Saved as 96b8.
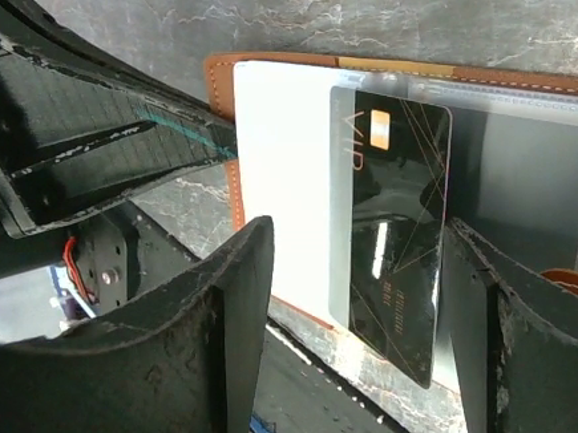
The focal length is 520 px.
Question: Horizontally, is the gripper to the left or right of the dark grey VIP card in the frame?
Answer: left

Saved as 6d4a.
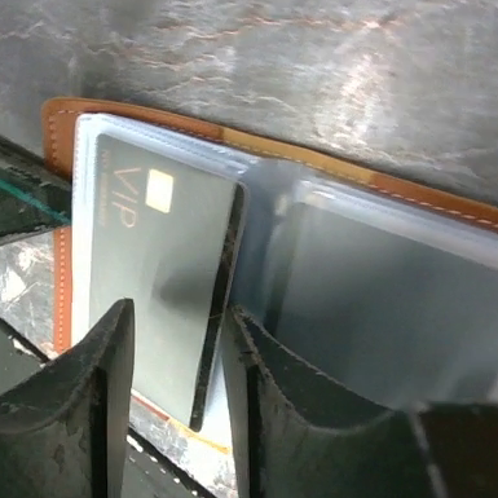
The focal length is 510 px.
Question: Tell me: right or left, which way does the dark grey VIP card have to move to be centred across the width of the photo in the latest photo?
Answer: right

